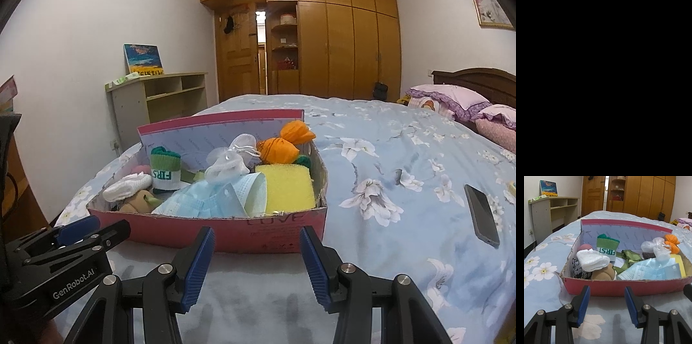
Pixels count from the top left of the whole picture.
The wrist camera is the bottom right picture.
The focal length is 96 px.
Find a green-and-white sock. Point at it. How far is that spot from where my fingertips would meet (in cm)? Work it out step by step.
Where the fingertips would meet: at (606, 288), depth ~ 13.1 cm
Green-and-white sock: at (608, 247), depth ~ 21.0 cm
Forward = object depth - fingertip depth = 21.0 - 13.1 = 7.9 cm
Right of the fingertips ~ 0.4 cm
Down from the fingertips ~ -7.0 cm
Straight-line distance = sqrt(forward**2 + right**2 + down**2) = sqrt(7.9**2 + 0.4**2 + (-7.0)**2) = 10.6 cm
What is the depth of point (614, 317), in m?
0.13
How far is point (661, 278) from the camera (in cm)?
15.4
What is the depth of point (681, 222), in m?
1.18
